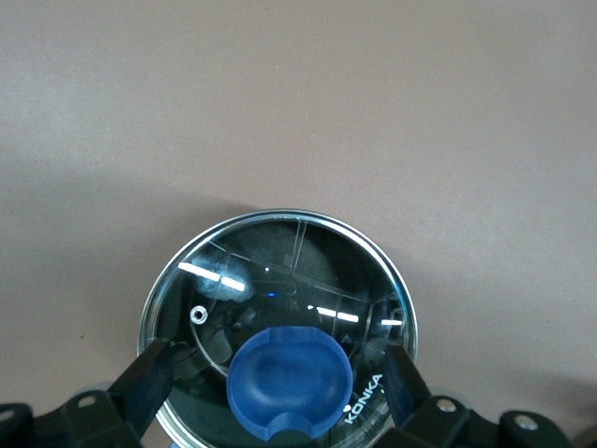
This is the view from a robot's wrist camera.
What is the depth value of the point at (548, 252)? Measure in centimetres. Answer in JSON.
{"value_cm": 33.5}
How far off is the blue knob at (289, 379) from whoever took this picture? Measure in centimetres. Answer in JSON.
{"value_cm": 18.0}
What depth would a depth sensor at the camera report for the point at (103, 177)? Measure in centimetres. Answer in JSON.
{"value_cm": 28.7}
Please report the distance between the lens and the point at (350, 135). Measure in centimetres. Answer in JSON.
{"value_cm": 30.8}
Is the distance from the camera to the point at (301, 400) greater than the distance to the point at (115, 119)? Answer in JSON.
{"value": false}
